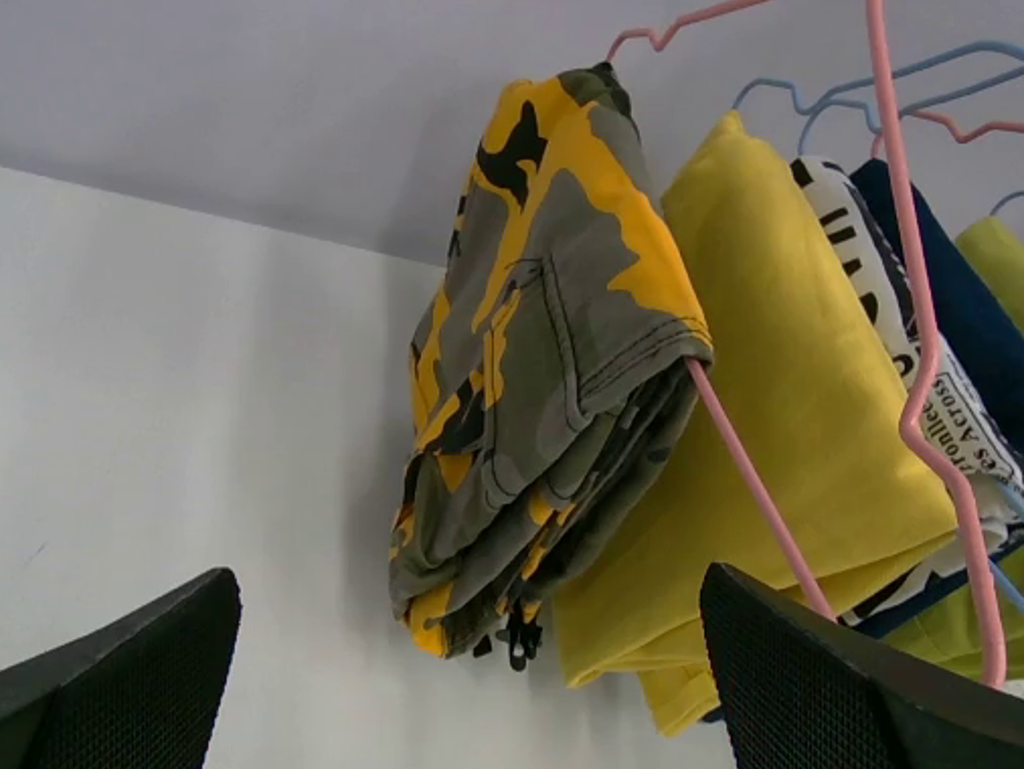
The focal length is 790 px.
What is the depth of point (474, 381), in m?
0.416
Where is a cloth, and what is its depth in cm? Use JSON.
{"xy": [561, 326], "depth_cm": 34.6}
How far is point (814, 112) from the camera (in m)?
0.633
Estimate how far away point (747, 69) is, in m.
0.606
